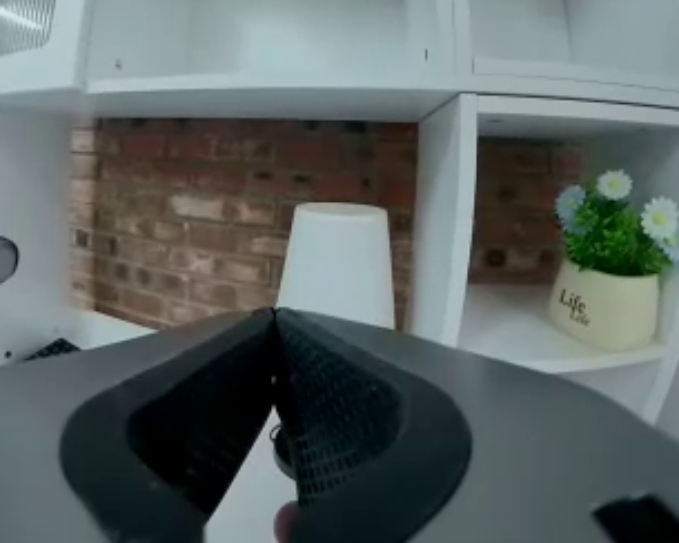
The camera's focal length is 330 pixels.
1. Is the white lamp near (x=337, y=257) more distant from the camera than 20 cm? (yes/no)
yes
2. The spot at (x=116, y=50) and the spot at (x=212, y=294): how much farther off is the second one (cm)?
approximately 37.8 cm
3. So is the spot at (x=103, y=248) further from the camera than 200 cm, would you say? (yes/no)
no
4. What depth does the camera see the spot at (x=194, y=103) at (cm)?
approximately 35.2 cm
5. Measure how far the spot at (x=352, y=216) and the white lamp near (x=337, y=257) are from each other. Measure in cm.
approximately 4.7 cm
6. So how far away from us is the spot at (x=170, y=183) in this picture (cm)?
approximately 61.3 cm
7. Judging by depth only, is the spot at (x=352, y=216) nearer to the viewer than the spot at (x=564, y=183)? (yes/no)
yes
